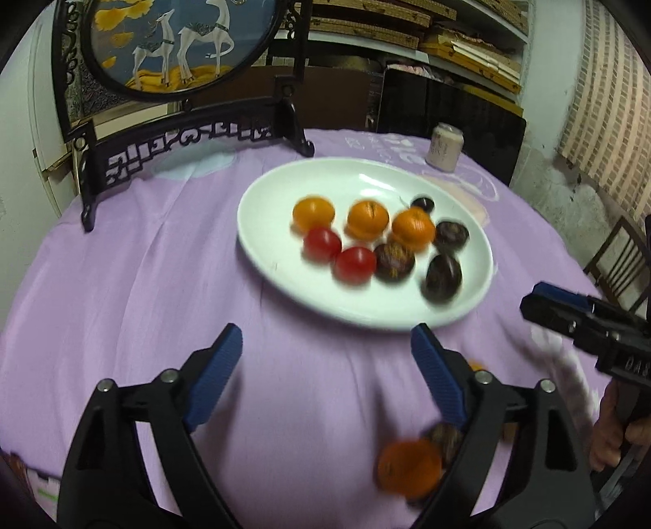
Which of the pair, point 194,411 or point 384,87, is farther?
point 384,87

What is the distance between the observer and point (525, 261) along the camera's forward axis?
26.2cm

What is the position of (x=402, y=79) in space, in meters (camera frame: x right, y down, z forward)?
(0.320, -0.746, 0.812)

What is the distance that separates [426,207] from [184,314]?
0.267 metres

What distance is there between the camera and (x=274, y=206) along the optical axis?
253 millimetres

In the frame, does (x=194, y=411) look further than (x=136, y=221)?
No

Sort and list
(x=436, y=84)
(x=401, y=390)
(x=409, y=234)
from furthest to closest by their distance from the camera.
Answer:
1. (x=436, y=84)
2. (x=409, y=234)
3. (x=401, y=390)

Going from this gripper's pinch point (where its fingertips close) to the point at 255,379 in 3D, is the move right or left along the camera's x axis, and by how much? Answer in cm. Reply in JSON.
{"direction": "left", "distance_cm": 4.5}

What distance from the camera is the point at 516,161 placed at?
3.602ft

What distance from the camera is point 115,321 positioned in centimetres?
14.8

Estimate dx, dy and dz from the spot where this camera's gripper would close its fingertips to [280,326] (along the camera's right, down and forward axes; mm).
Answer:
(-32, 14, 43)

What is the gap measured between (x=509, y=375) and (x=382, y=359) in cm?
12.0

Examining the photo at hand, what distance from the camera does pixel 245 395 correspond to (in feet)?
0.440

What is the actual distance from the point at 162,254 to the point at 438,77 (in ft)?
4.664

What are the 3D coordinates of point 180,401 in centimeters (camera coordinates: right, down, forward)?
(-4.8, 4.7, 6.2)

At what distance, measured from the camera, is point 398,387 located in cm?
14.8

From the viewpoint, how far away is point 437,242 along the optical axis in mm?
244

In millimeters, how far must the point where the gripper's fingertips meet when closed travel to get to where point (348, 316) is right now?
20

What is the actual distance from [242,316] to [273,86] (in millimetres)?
374

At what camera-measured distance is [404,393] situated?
14.5 cm

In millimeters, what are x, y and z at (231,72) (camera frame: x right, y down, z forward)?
(-142, -279, 280)

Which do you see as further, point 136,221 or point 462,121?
point 462,121

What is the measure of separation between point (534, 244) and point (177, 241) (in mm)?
485

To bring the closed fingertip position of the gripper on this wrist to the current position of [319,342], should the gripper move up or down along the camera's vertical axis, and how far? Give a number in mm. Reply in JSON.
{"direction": "down", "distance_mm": 24}

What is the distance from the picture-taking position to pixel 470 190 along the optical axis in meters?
0.398

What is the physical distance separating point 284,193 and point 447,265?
0.186 meters

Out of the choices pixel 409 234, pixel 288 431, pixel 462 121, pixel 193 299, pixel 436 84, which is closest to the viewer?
pixel 288 431
